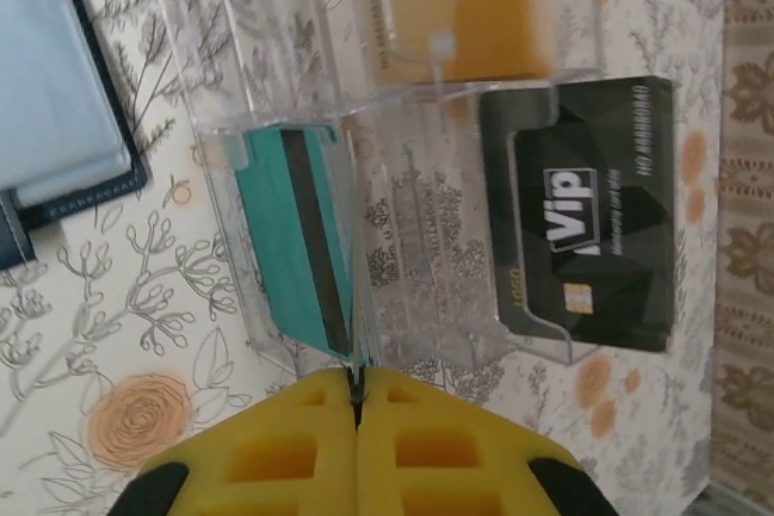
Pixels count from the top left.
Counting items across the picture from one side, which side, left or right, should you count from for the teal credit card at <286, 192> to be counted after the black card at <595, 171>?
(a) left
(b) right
(b) right
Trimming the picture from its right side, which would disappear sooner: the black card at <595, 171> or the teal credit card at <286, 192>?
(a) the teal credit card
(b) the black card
(b) the black card
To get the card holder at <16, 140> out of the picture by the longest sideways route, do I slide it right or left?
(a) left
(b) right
(b) right
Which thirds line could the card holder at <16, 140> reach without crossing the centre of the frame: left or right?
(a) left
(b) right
(a) left
